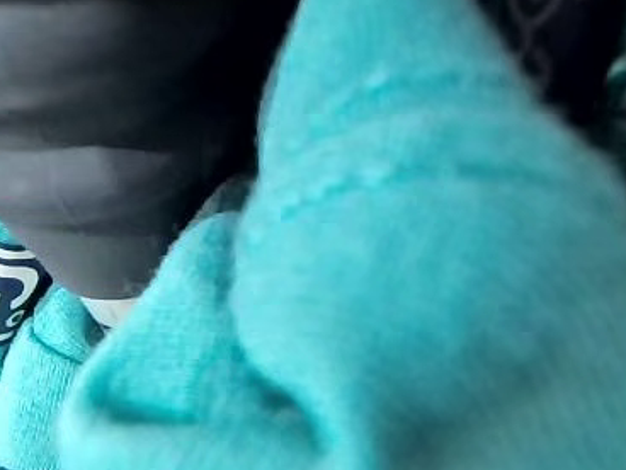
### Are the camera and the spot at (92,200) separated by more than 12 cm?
Nope.

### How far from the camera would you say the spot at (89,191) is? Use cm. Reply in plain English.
Around 5.3 cm.

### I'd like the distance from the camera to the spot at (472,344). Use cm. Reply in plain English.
Close to 4.1 cm.

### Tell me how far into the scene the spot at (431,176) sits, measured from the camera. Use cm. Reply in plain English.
That's 4.2 cm.

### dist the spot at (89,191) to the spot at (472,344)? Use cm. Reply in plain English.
My estimate is 4.1 cm.

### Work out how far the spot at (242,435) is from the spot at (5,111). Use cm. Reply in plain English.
3.8 cm

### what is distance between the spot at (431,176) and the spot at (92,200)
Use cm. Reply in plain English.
Straight line: 3.6 cm.

